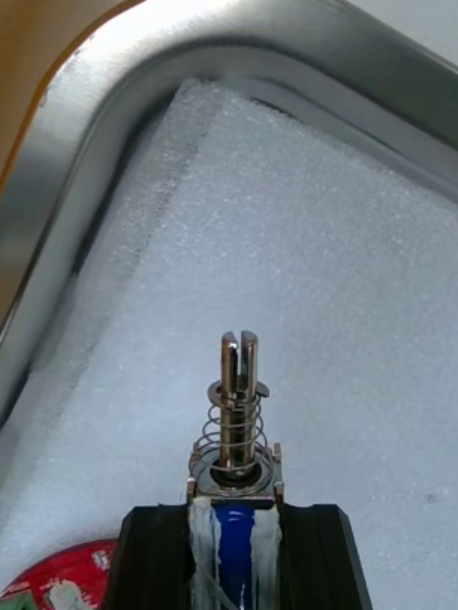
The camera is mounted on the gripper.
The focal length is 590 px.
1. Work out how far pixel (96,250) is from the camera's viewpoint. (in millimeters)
134 mm
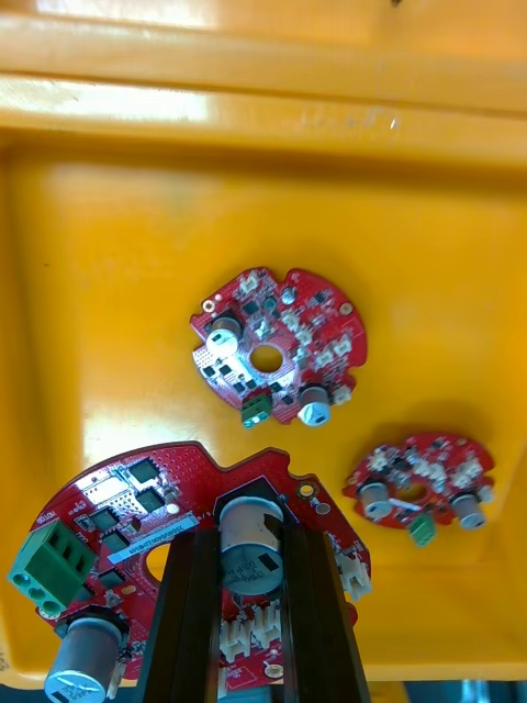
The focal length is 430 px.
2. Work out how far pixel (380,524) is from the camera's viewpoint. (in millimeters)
292 mm
